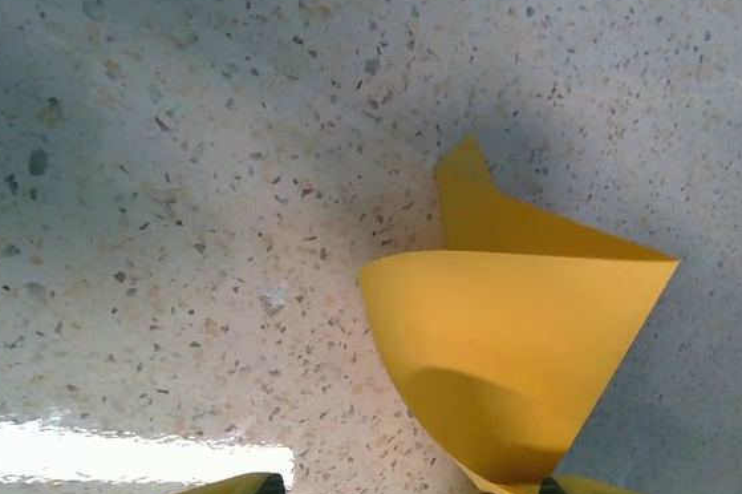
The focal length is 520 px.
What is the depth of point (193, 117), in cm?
12.3
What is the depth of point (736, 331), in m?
0.342
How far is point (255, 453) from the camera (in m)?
0.161
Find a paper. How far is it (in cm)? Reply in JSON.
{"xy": [503, 329], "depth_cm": 14.6}
